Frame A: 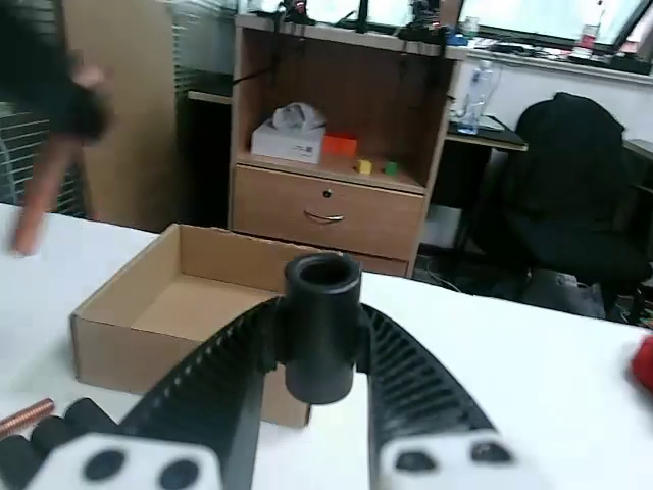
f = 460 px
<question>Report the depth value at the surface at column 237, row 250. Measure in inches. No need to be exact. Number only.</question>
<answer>17</answer>
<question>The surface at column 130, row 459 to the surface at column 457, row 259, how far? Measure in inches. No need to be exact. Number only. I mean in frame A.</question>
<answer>81</answer>
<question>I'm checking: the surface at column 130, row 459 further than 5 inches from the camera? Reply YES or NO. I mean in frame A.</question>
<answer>NO</answer>
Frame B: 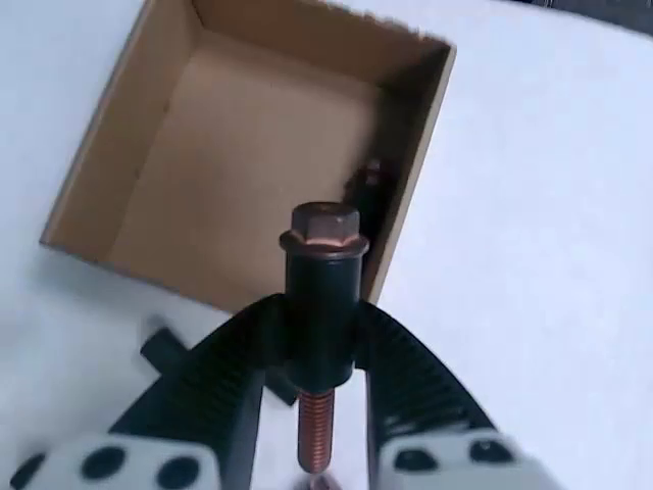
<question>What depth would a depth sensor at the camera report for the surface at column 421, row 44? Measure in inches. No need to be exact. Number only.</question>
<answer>9</answer>
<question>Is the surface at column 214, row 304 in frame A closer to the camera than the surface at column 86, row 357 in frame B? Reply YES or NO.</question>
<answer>NO</answer>
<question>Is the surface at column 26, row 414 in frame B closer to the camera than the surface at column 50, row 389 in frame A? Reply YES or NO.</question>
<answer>YES</answer>
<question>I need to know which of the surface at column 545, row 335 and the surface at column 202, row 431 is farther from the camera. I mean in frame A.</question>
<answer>surface at column 545, row 335</answer>
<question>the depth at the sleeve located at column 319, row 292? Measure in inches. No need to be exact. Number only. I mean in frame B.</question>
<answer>5</answer>
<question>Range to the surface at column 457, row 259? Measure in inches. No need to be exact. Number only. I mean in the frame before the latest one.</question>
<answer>80</answer>
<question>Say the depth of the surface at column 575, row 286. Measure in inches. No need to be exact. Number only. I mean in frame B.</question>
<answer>10</answer>
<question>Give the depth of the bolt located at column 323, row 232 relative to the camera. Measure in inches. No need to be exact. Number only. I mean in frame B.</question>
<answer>5</answer>
